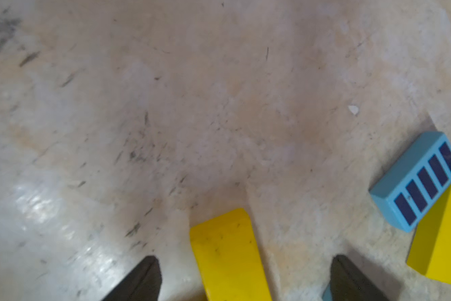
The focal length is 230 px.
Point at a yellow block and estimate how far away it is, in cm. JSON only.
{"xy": [229, 239], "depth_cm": 10.9}
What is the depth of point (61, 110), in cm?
10.1
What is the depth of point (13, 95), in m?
0.096
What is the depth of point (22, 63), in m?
0.096
